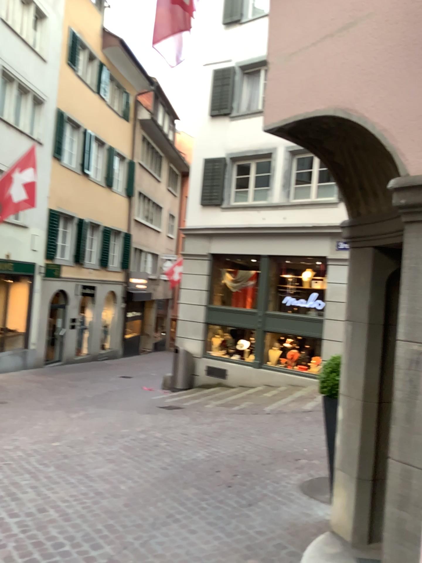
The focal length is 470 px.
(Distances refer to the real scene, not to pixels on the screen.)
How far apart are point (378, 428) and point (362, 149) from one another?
72.5 inches

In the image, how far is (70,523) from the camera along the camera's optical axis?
3.52m

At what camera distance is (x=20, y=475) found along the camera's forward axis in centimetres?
429

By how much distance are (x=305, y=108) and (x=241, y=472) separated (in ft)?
12.0

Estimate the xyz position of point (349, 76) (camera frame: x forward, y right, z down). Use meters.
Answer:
(2.35, 0.69, -1.01)

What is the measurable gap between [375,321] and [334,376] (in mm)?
833

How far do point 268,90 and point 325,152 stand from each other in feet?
1.96

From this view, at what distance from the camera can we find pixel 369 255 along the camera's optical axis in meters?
3.19

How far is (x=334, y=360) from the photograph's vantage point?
12.5 feet

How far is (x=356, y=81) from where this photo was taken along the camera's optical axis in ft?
7.60

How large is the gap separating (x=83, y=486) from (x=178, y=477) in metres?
0.90

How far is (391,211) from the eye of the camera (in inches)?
111

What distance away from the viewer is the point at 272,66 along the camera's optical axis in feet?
9.08

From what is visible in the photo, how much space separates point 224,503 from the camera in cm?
404

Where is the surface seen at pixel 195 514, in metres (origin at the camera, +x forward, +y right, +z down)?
(3.81, -0.13, 1.90)

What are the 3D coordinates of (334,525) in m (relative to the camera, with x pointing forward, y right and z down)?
(3.24, 0.84, 1.69)

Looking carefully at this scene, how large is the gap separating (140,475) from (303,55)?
3.87 metres

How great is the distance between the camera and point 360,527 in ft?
10.2
